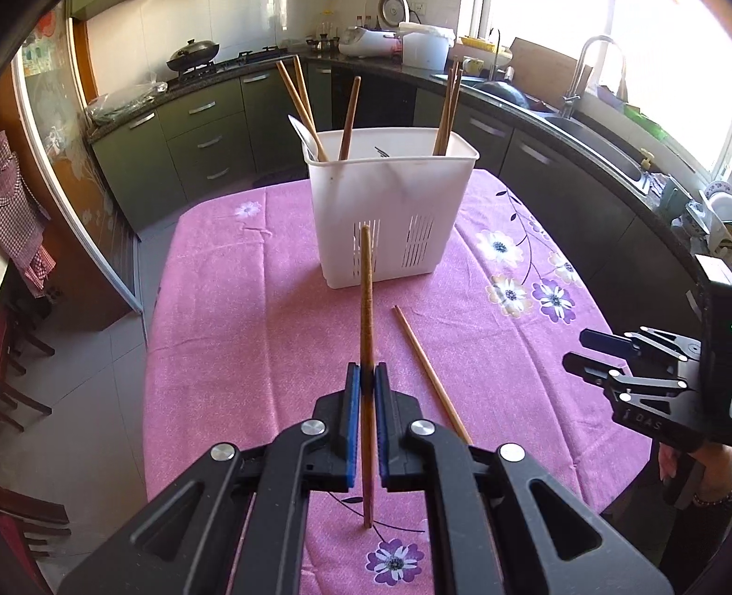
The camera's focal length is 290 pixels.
Query: Distance of the point at <522, 273> from the lens? Use centimetres. Leave out the unit.
Result: 34.3
Query: Which is farther out, the point at <139, 368> or the point at <273, 462>?
Result: point at <139, 368>
Query: How far is the point at <139, 368> located from the point at <467, 110>? Use centimetres. Leave out the unit.
Result: 157.3
